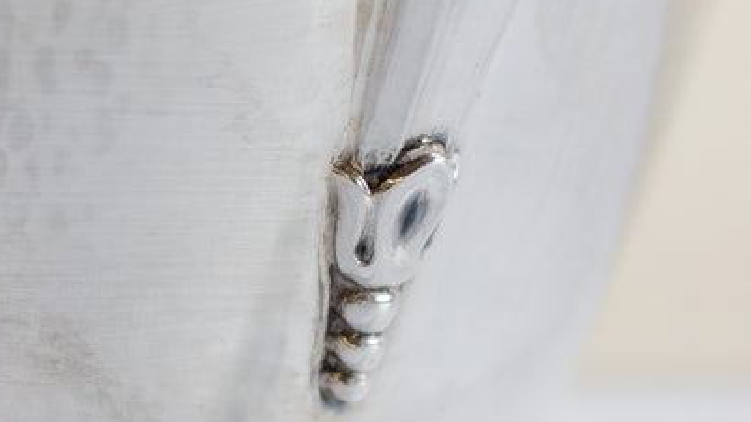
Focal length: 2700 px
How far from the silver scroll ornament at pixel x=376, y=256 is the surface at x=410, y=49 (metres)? Straight line: 0.022 metres.
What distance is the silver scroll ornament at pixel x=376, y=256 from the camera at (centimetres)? 26.1 centimetres.
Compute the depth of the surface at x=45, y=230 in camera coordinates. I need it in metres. Approximately 0.254 metres.
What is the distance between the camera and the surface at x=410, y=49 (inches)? The camera is 9.9 inches from the surface at x=410, y=49.
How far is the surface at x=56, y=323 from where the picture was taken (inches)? Somewhere near 10.2 inches.
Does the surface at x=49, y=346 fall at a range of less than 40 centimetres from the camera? Yes
